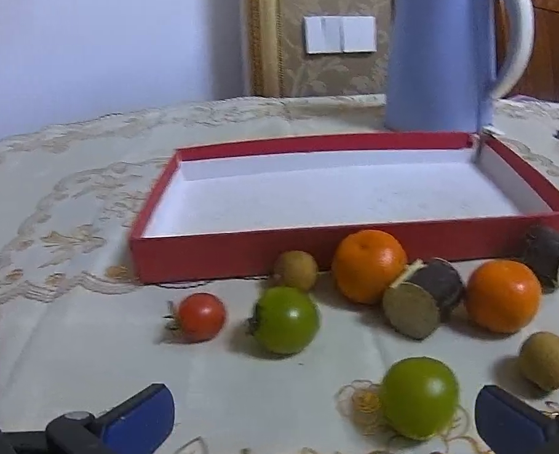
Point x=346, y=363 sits 21.9 cm from the camera.
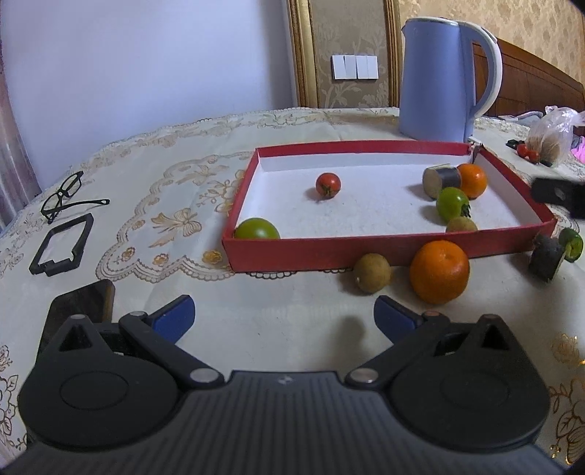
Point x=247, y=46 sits 79.2 cm from the camera.
